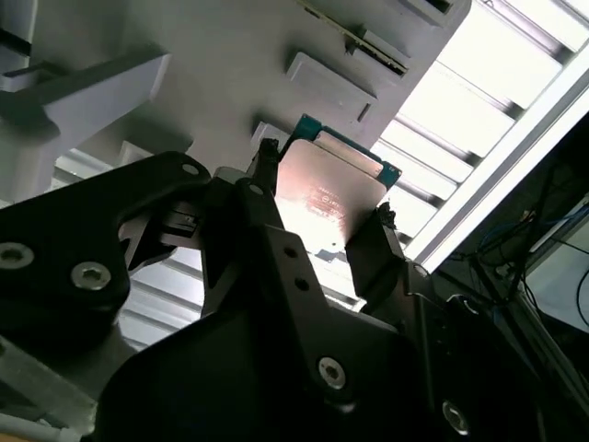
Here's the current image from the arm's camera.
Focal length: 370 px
Query: From this vantage point, how far off is the cpu seen at <337, 175>?
Result: 0.144 m.
Query: For this image, determine the depth of the spot at <544, 194>.
Result: 1.136 m, roughly.
Query: the camera and the spot at <452, 34> less than 0.13 m apart?
Result: No
